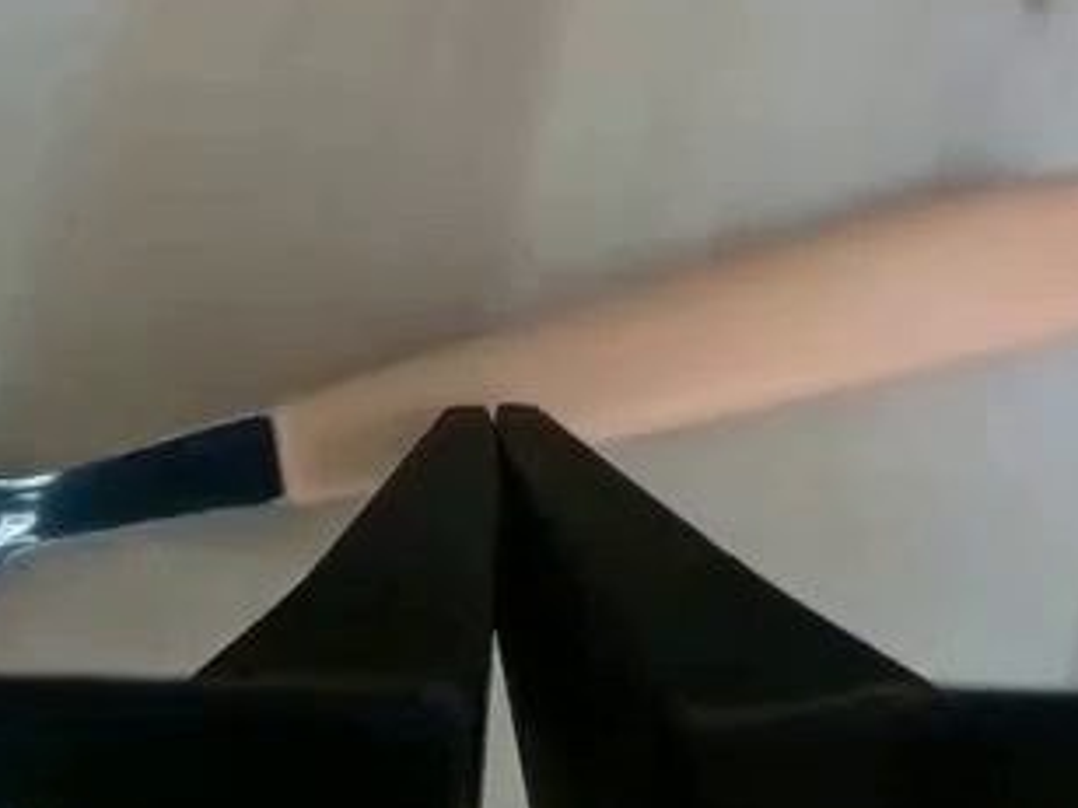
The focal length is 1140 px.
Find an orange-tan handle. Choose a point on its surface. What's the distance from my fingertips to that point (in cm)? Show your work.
Where the fingertips would meet: pixel (486, 460), depth ≈ 11.0 cm
Orange-tan handle: pixel (943, 281), depth ≈ 12.8 cm
Forward = object depth - fingertip depth = 12.8 - 11.0 = 1.8 cm
Right of the fingertips ≈ 5.4 cm
Down from the fingertips ≈ -1.7 cm
Total distance = √(forward² + right² + down²) = √(1.8² + 5.4² + (-1.7)²) = 5.9 cm
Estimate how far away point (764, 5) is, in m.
0.129
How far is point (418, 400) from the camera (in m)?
0.112
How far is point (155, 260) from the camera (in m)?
0.107
